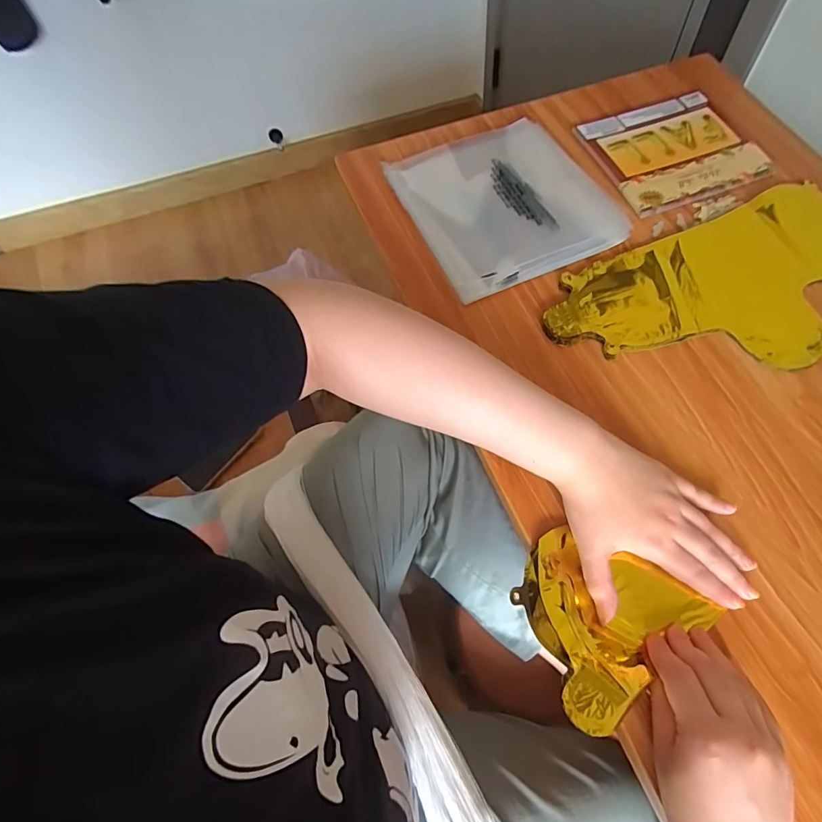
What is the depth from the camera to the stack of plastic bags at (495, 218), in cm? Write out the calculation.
Edges: (384, 163), (630, 230)
True span across the view ≈ 28.6 cm
Span in the image = √((630 - 384)² + (230 - 163)²) = 255 px
Focal length ≈ 460 px
Depth = focal length · true span / span in the image = 460 · 28.6 / 255 = 51.6 cm
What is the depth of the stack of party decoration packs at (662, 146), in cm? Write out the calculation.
Edges: (576, 127), (771, 170)
True span across the view ≈ 24.3 cm
Span in the image = √((771 - 576)² + (170 - 127)²) = 200 px
Depth = focal length · true span / span in the image = 460 · 24.3 / 200 = 55.9 cm
